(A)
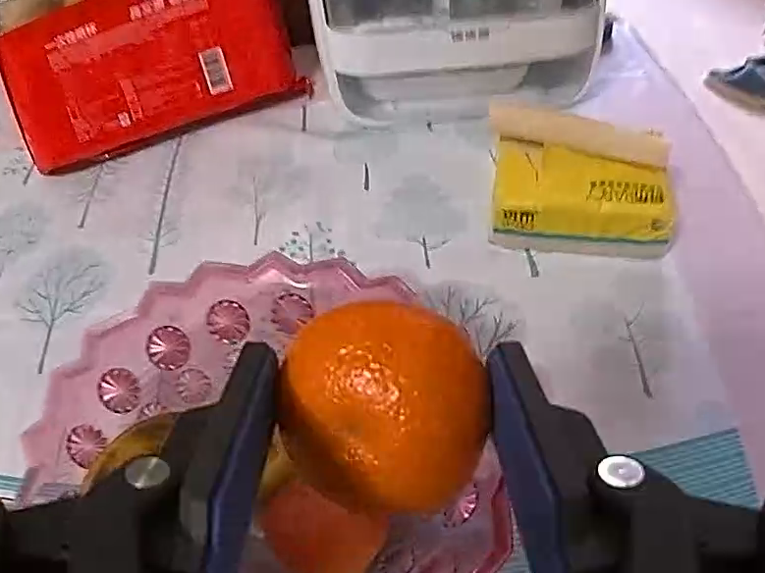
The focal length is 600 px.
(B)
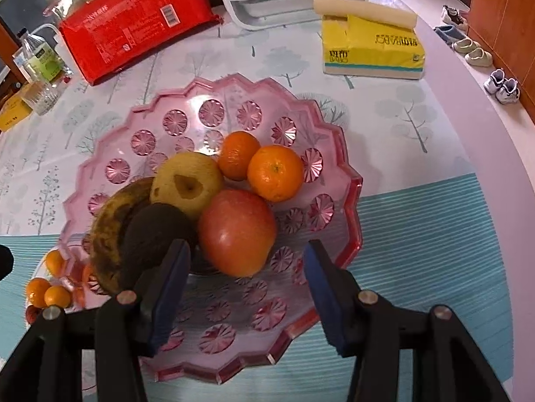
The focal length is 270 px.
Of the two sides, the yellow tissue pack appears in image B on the right.
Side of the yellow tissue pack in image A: right.
